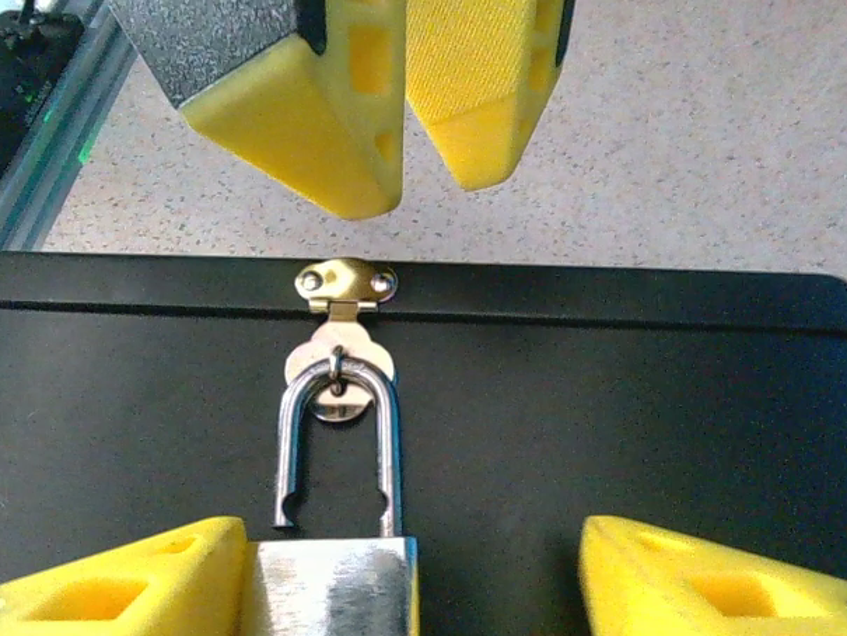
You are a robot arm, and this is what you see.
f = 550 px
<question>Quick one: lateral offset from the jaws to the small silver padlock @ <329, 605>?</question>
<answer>Looks like 1.2 cm to the left.</answer>
